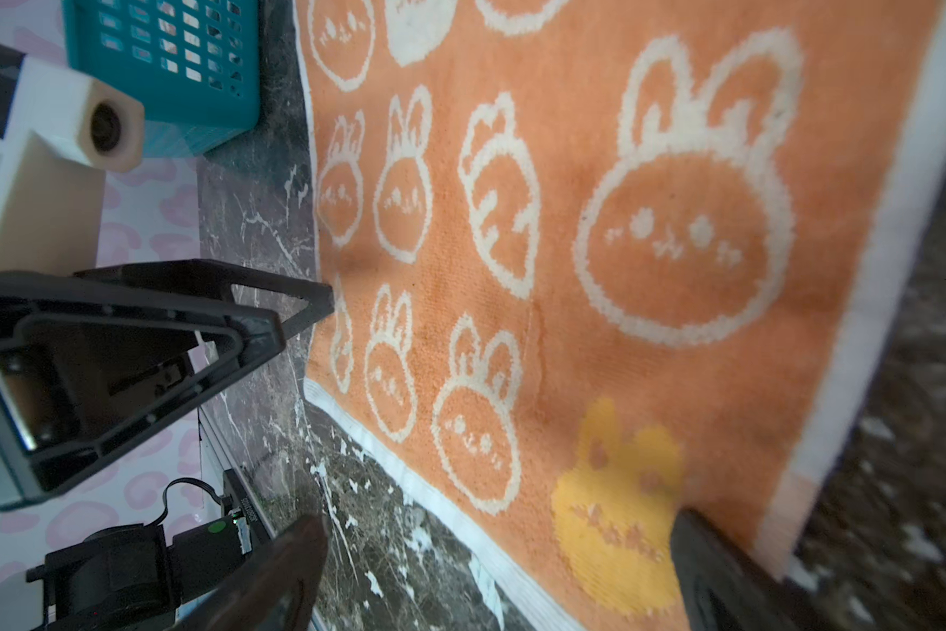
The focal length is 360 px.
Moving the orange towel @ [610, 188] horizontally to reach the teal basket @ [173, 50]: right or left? Left
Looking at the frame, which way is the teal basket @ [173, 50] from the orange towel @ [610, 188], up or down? Up
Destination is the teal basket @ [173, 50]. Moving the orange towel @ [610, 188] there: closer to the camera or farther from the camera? Farther
